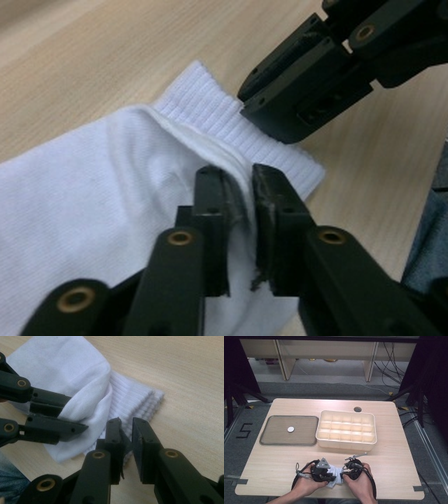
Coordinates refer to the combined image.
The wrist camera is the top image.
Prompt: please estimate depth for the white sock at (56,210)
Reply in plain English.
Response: It's 10.7 centimeters away.

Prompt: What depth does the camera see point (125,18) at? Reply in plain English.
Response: 15.5 centimeters, roughly.

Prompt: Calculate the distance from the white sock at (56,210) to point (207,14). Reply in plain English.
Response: Just about 13.2 centimeters.

